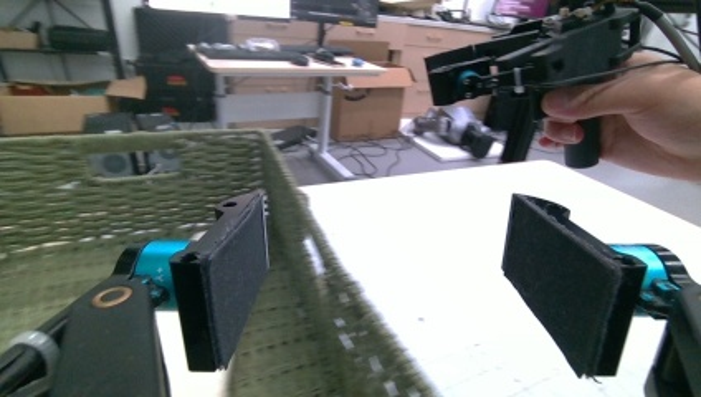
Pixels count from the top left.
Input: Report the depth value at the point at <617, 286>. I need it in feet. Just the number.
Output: 0.2
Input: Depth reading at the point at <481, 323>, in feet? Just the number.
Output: 1.1
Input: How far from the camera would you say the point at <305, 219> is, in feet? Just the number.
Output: 0.9
